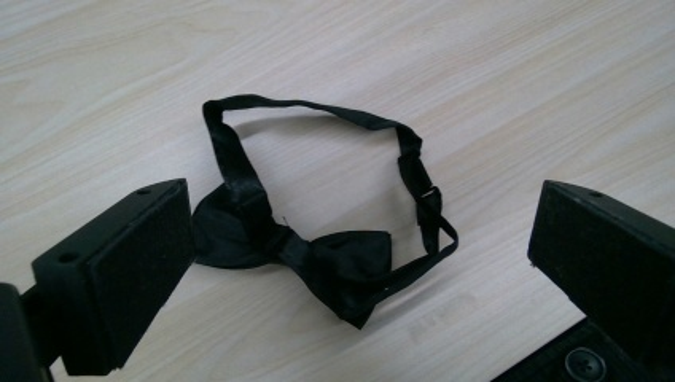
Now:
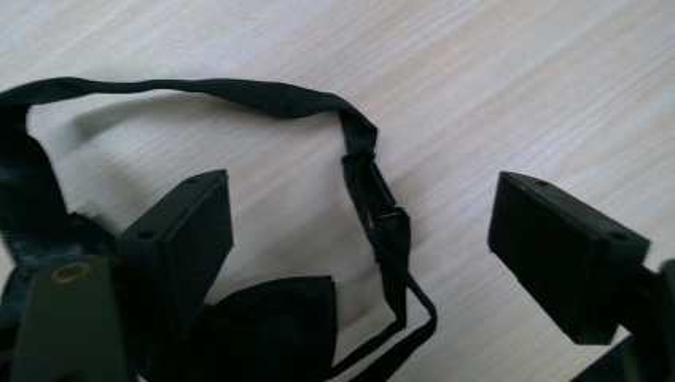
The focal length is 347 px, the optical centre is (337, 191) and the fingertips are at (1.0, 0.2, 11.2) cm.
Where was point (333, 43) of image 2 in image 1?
[395, 92]
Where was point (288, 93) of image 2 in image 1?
[367, 117]
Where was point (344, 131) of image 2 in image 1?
[399, 141]
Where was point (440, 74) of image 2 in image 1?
[461, 113]
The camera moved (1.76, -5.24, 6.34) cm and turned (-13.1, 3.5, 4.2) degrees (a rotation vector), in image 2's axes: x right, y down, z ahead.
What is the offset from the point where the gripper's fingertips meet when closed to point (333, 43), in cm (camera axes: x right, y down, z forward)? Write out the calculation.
Match in image 1: (395, 92)
Lens distortion: small
With the camera's turn undone = (395, 92) rotated by (13.1, -3.5, -4.2) degrees = (367, -4)
Disparity in y = -4 - 43 = -47 px
Pixels from centre = -4 - 191 = -195 px
Depth = (focal length × move down - pixels from centre × move ahead) / disparity = (347 × (-5.24) - (-195) × 6.34) / (-47) = (-1818.28 - (-1236.3)) / (-47) = -581.98 / (-47) = 12.4 cm
Right of the camera = (x - centre x) × depth / focal length = (333 - 337) × 12.4 / 347 = -0.1 cm
Down from the camera = (y - centre y) × depth / focal length = (43 - 191) × 12.4 / 347 = -5.3 cm
Offset = (right, down, depth) - fingertips = (-0.1, -5.3, 12.4) - (1.0, 0.2, 11.2) = (-1.1, -5.5, 1.2) cm
Between the fingers? no
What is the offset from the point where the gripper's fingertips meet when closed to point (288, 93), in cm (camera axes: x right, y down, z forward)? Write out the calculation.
Match in image 1: (367, 117)
Lens distortion: small
With the camera's turn undone = (367, 117) rotated by (13.1, -3.5, -4.2) degrees = (338, 27)
Disparity in y = 27 - 93 = -66 px
Pixels from centre = 27 - 191 = -164 px
Depth = (focal length × move down - pixels from centre × move ahead) / disparity = (347 × (-5.24) - (-164) × 6.34) / (-66) = (-1818.28 - (-1039.76)) / (-66) = -778.52 / (-66) = 11.8 cm
Right of the camera = (x - centre x) × depth / focal length = (288 - 337) × 11.8 / 347 = -1.7 cm
Down from the camera = (y - centre y) × depth / focal length = (93 - 191) × 11.8 / 347 = -3.3 cm
Offset = (right, down, depth) - fingertips = (-1.7, -3.3, 11.8) - (1.0, 0.2, 11.2) = (-2.7, -3.5, 0.6) cm
Between the fingers? no
